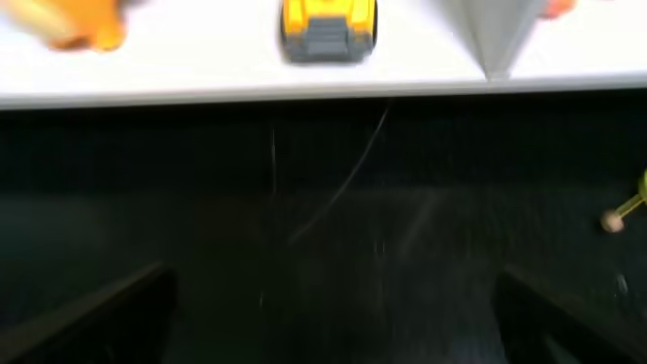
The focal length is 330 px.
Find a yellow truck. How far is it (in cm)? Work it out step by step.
Position in the image: (329, 26)
Endpoints: (281, 31), (376, 31)
Size in the image = 376 - 281 = 95 px
Actual size ≈ 5.5 cm
Depth = focal length · actual size / size in the image = 330 · 5.5 / 95 = 19.1 cm
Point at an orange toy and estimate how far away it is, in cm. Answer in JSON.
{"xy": [68, 21], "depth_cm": 21.5}
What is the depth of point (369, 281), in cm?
24.8
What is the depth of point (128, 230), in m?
0.279
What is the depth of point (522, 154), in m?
0.290
